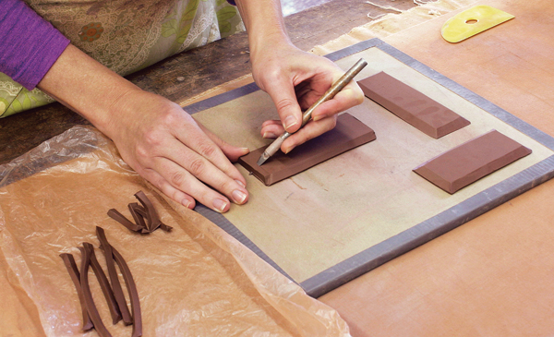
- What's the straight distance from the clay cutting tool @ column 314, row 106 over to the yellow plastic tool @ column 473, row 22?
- 33.1cm
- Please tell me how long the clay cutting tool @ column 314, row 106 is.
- 13.5cm
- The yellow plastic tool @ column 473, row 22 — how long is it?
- 8.7cm
